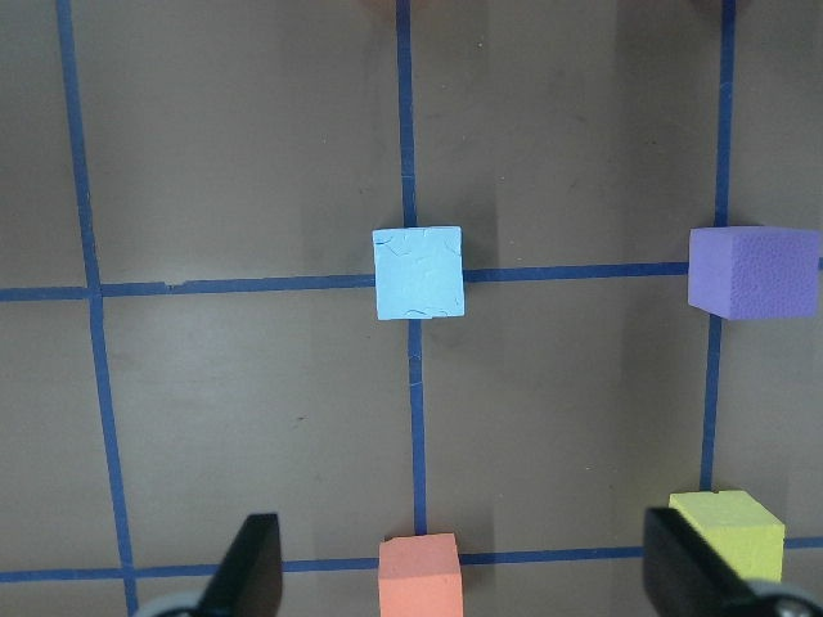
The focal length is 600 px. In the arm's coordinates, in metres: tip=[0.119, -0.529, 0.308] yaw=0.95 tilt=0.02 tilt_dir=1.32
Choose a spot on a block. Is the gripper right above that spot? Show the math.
Block: at (418, 260)
Going straight down, the gripper lands at: (423, 341)
Gap right in the image: about -0.004 m
Gap up in the image: about 0.065 m
Image right, in the arm's axes = (cos(yaw), sin(yaw)) = (cos(0.95), sin(0.95)) = (0.582, 0.813)
Image up, in the arm's axes = (-sin(yaw), cos(yaw)) = (-0.813, 0.582)
Move = gap right * image right + gap up * image up = -0.004 * (0.582, 0.813) + 0.065 * (-0.813, 0.582) = (-0.055, 0.035) m
Goal = tip + move = (0.119, -0.529) + (-0.055, 0.035) = (0.064, -0.494) m
Distance to move = sqrt((-0.055)^2 + 0.035^2) = 0.065 m
Lined up (within 0.02 m)? 0.065 >= 0.02, so no
